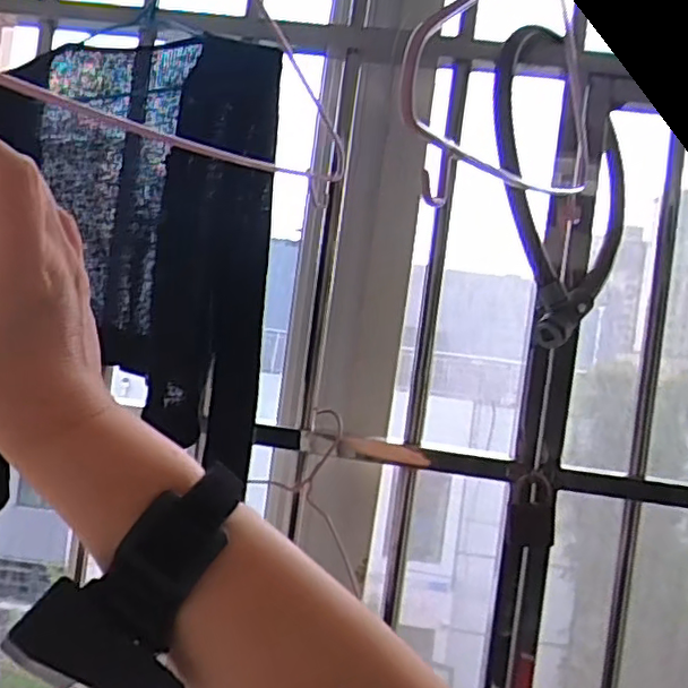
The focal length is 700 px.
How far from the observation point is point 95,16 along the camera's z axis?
2.683 ft

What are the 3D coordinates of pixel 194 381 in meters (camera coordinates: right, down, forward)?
(-0.144, 0.036, 0.675)

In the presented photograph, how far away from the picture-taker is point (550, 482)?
2.452 feet

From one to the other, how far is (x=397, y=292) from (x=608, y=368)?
27.3 centimetres

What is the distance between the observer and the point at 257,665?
11.61 inches

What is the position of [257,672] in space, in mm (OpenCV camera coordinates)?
(-36, 138, 294)

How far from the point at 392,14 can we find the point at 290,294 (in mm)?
370

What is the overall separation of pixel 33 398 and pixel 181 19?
64.1 centimetres

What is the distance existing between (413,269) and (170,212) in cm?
30.3

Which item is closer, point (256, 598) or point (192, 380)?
point (256, 598)

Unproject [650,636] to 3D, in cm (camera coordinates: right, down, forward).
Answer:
(42.2, 40.3, 96.8)

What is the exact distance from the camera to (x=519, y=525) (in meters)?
0.757

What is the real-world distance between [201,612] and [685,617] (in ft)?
2.683

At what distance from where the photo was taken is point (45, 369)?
0.293 metres

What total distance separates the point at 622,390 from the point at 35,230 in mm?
710

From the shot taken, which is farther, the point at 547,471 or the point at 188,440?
the point at 547,471

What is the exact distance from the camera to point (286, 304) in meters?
0.956

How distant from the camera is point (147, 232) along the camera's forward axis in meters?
0.736

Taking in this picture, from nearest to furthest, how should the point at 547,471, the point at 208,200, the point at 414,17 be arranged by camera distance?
the point at 208,200, the point at 547,471, the point at 414,17

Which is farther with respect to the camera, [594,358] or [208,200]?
[594,358]

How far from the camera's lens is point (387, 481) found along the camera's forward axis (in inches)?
32.74

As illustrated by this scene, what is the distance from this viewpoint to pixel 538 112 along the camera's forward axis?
794 millimetres

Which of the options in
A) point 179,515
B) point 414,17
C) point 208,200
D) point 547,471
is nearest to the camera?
point 179,515
